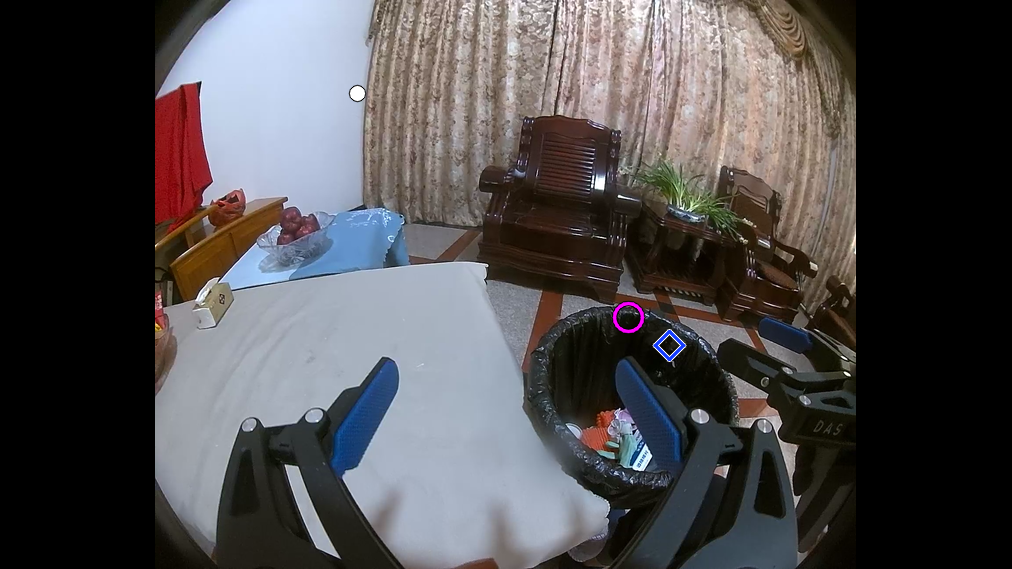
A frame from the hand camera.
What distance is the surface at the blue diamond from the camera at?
42.7 centimetres

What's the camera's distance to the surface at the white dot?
172.7 centimetres

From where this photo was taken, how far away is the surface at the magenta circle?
45.9 centimetres

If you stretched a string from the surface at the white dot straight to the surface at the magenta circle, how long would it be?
277.1 centimetres

